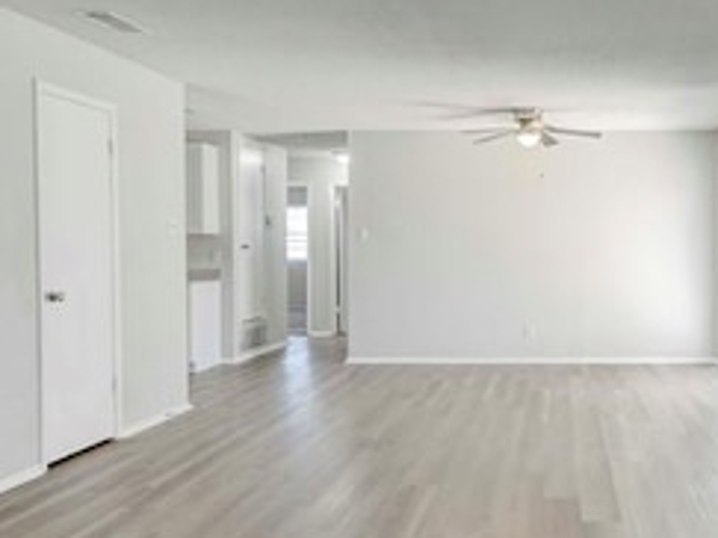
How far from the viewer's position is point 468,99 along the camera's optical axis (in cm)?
582

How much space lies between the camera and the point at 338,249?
1081cm

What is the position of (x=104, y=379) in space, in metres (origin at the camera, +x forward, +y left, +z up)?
(5.11, 1.47, -0.69)

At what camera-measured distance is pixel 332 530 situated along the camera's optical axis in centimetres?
331

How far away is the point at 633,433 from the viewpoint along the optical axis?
454 cm

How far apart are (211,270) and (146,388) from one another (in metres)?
2.97

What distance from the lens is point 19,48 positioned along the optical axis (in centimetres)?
439

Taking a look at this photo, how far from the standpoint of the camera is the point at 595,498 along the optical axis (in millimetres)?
3408

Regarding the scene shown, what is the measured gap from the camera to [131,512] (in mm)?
3773

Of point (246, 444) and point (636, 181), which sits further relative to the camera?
point (636, 181)

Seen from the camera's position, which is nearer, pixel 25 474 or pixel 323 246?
pixel 25 474

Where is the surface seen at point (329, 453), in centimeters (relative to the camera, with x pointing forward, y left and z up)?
(458, 11, -112)

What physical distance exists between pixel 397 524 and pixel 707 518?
1403mm

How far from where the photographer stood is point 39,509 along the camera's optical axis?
12.9 feet

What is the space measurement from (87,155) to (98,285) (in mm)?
791

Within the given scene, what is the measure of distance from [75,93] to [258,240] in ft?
14.7

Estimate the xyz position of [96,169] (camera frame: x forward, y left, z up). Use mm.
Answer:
(4982, 1485, 607)

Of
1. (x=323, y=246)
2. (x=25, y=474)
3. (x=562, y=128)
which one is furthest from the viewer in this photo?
(x=323, y=246)

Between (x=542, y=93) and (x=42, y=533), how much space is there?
4142mm

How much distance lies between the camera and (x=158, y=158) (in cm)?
561

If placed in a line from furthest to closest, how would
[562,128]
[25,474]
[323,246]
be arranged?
[323,246] > [562,128] > [25,474]

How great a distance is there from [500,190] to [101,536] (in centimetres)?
519
